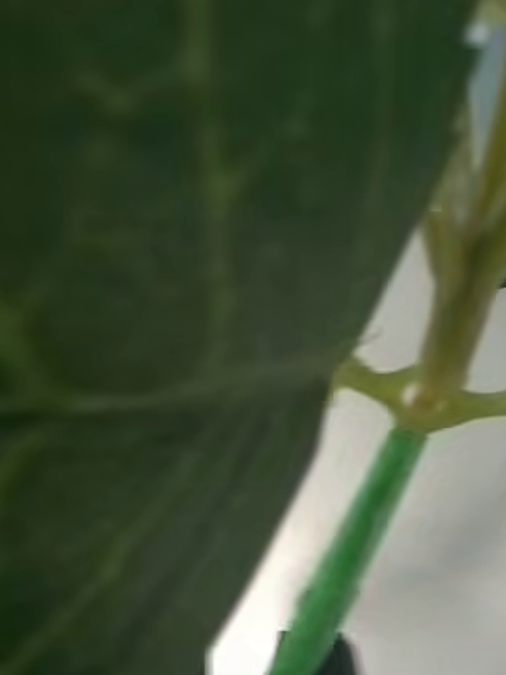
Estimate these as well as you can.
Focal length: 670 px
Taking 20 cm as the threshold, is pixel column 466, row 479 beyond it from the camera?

no

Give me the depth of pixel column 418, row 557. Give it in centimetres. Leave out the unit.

12.4

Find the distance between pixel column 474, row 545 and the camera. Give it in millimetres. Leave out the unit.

122

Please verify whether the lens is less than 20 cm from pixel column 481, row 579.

yes

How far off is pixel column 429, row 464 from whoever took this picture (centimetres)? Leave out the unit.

12.3

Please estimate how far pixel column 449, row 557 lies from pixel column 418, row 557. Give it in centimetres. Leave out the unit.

0.5

